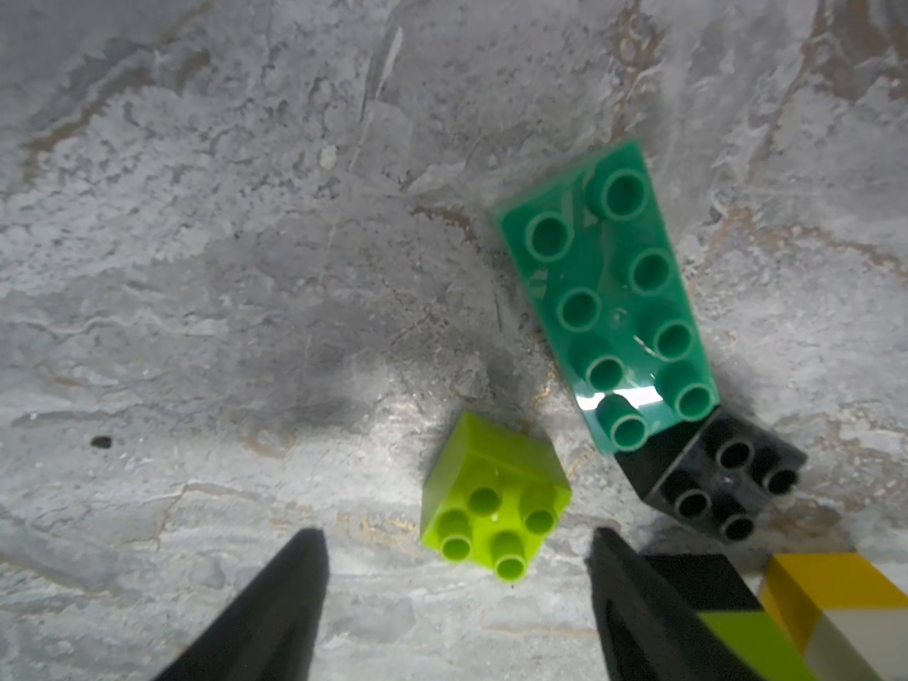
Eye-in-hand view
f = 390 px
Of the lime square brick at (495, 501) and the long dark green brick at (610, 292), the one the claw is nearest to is the lime square brick.
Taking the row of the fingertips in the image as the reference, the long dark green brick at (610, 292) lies above it.
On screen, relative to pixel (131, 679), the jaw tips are higher.
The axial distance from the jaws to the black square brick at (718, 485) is 0.013 meters.
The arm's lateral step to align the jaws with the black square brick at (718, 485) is 0.069 meters right.
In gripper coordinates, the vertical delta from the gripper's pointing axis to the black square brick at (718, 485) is 0.007 meters up.
